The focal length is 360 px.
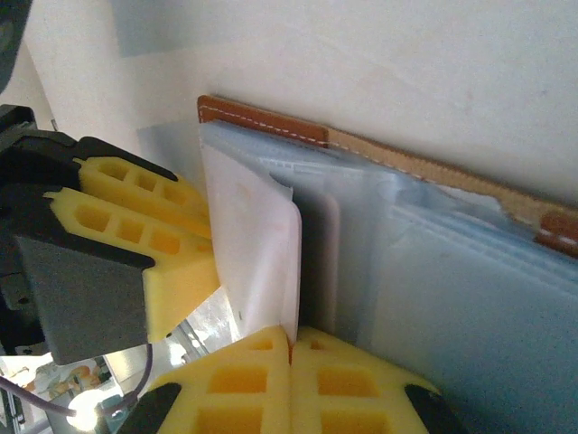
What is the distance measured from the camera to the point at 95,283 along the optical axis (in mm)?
105

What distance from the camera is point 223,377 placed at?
7.0 cm

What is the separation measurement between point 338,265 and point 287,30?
5.2 centimetres

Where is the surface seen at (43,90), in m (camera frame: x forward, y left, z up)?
(0.509, 0.353, 0.183)

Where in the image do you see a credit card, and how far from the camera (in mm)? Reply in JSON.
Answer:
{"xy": [259, 235], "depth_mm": 86}

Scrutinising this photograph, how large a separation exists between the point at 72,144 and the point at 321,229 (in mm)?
110

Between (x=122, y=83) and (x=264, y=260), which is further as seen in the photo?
(x=122, y=83)

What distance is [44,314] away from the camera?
0.356ft

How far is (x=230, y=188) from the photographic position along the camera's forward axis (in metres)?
0.09

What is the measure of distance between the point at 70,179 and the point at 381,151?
113 mm

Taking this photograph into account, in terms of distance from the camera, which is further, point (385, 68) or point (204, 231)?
point (204, 231)

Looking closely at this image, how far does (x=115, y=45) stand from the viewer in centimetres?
17.1

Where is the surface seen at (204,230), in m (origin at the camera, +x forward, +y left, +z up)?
(0.141, 0.033, -0.005)

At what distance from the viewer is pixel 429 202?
61 mm

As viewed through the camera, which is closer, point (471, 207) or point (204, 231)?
point (471, 207)

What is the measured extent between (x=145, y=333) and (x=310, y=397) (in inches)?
3.16

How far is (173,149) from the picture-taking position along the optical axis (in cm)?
15.8

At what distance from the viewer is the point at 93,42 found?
200 millimetres
